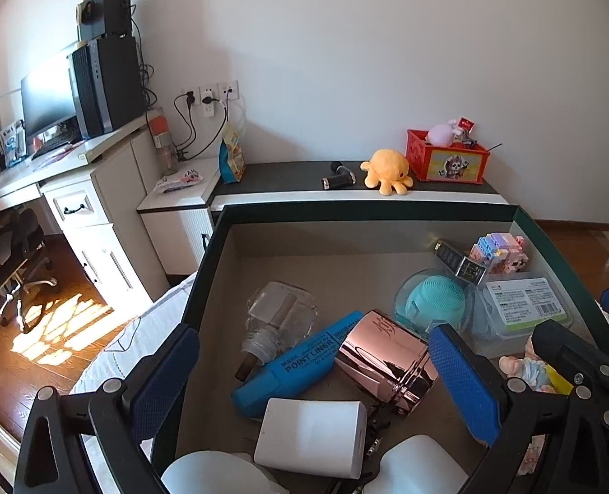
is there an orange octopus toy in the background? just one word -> yes
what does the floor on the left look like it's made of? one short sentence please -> It looks like it's made of wood.
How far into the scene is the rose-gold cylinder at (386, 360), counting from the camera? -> 0.127 m
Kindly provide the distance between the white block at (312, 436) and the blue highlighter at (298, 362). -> 0.051 m
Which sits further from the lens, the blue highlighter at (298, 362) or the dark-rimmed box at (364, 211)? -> the dark-rimmed box
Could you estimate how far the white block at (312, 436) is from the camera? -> 0.107 m
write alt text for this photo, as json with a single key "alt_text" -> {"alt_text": "A gripper's jaws over an open box of small items, with a computer desk and a low cabinet against a white wall behind it."}
